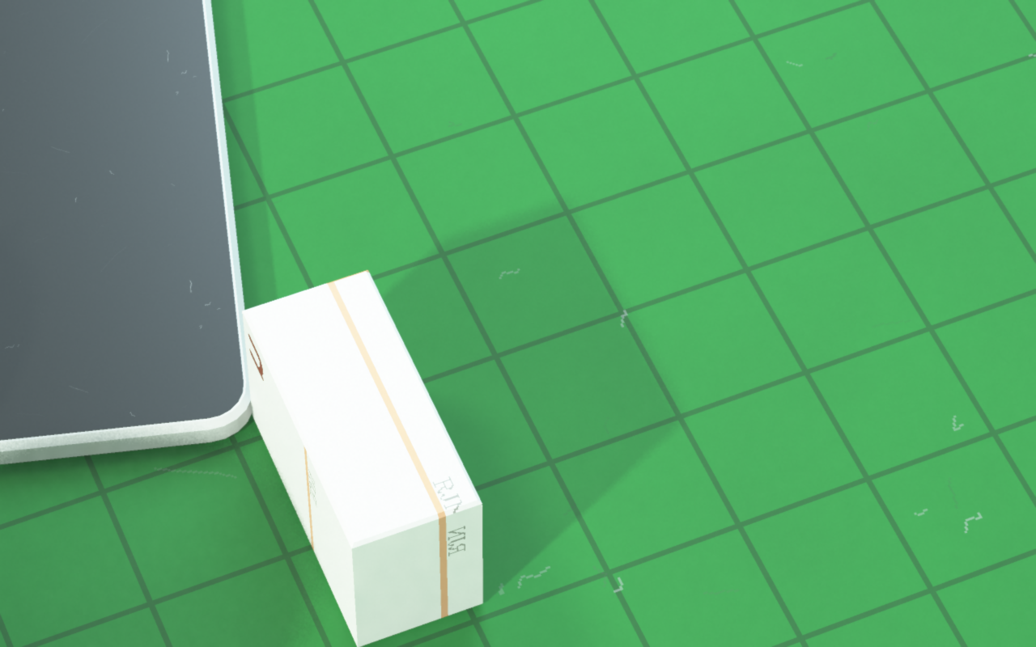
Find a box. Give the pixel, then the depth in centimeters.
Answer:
(364,458), 79.3 centimeters

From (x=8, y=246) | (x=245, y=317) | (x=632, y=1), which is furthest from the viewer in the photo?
(x=632, y=1)

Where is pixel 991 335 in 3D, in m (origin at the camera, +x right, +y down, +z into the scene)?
(0.110, 0.003, 0.864)

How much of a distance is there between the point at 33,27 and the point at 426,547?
193 mm

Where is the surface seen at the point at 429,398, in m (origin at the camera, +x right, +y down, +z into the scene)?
(-0.019, 0.016, 0.803)

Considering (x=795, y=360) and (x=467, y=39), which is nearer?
(x=795, y=360)

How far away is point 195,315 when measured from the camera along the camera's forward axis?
856 millimetres

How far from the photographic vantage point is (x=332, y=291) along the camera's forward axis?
0.82m

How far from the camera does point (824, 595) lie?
822 mm

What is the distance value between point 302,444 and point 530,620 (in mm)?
66

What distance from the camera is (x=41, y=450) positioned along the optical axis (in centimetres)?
83.8

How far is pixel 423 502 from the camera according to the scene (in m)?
0.79

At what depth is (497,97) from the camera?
905 mm

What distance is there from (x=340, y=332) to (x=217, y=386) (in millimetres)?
45

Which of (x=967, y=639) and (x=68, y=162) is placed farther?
(x=68, y=162)

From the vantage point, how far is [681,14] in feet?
3.02

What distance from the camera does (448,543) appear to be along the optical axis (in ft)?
2.60

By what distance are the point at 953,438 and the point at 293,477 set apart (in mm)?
151
